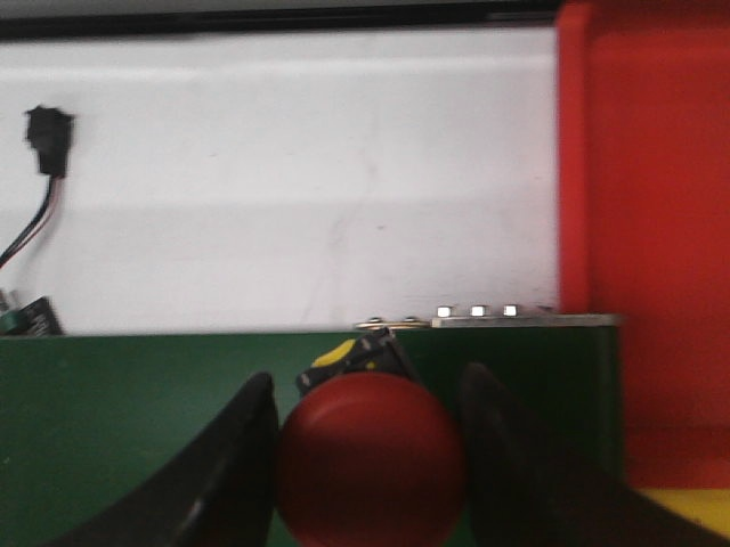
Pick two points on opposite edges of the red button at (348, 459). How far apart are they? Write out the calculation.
Physical size ~ 3.3 cm
Opposite edges: (278, 459), (462, 459)
Size in the image = 462 - 278 = 184 px
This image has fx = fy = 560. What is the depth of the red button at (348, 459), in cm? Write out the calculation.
Distance = focal length * physical size / size in the image = 560 * 3.3 / 184 = 10.0 cm
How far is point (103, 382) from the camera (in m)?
0.245
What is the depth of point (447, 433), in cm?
10.1
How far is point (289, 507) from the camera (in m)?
0.098
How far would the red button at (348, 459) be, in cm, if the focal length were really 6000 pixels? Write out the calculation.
Distance = focal length * physical size / size in the image = 6000 * 3.3 / 184 = 107.6 cm
